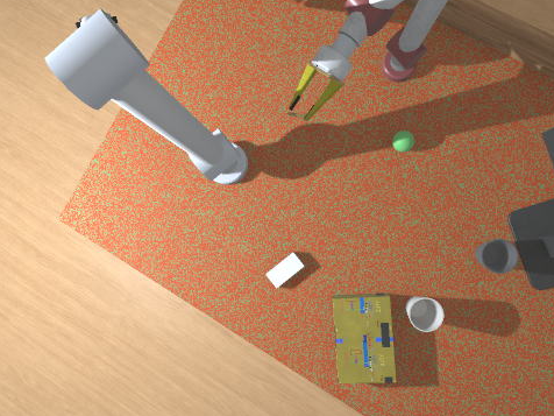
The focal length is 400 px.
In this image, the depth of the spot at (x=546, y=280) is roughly 1.058 m.
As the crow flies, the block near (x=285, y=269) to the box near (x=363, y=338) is 0.274 m.
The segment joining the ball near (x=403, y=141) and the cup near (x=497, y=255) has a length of 0.399 m.
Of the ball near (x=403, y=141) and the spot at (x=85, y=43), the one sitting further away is the ball near (x=403, y=141).
